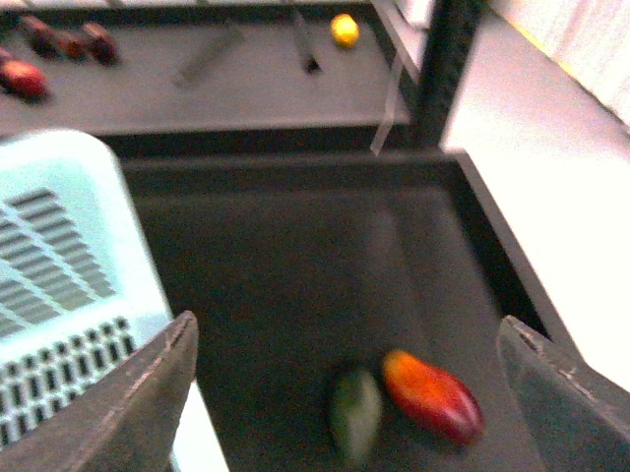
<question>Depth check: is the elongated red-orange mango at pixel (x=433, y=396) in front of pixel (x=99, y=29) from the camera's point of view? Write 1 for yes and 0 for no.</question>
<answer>1</answer>
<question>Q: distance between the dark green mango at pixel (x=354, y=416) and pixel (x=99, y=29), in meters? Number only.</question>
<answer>1.155</answer>
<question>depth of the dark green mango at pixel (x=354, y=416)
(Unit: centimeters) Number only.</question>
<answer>41.2</answer>
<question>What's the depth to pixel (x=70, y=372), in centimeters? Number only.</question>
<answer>34.5</answer>
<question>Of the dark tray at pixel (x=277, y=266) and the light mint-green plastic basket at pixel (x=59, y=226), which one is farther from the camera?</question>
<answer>dark tray</answer>
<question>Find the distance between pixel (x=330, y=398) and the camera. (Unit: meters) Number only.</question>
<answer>0.465</answer>
